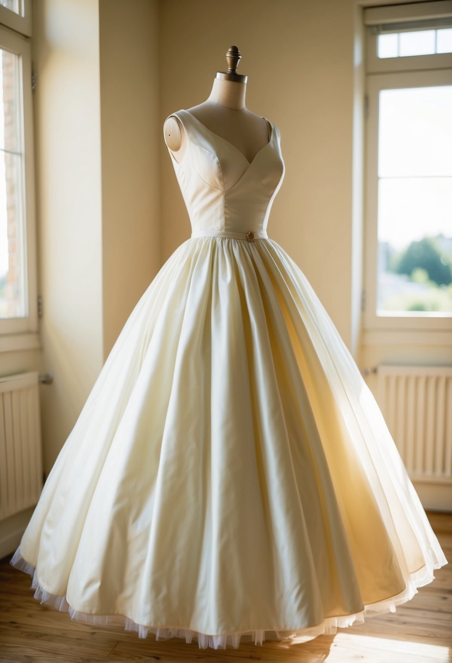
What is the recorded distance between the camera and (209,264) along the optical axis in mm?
1785

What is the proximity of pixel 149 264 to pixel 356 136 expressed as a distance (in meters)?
1.18

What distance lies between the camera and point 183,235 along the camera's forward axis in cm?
304

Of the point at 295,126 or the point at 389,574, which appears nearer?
the point at 389,574

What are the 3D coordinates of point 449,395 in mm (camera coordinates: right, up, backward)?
(1095, -311, -2928)

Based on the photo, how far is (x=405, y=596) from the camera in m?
1.69

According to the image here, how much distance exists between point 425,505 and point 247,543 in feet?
6.04

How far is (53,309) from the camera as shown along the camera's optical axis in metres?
2.58

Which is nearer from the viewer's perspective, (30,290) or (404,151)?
(30,290)

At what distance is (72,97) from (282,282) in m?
1.29

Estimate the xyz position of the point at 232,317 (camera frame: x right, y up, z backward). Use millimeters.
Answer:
(18, 40, -1659)

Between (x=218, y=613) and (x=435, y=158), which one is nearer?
(x=218, y=613)

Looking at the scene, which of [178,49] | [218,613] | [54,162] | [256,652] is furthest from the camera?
[178,49]

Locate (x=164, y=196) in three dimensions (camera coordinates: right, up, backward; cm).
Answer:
(-32, 70, -307)

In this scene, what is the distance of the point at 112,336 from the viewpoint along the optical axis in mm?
2586

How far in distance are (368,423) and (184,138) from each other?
1058mm

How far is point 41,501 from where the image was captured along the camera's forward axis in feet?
6.26

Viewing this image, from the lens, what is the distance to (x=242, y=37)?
2.92 m

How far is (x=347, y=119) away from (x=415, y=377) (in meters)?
1.28

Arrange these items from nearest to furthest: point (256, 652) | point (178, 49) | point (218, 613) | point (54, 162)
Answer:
point (218, 613), point (256, 652), point (54, 162), point (178, 49)

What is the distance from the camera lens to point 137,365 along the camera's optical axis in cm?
179

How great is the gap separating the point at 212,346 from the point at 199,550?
530 millimetres

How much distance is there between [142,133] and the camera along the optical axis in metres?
2.83
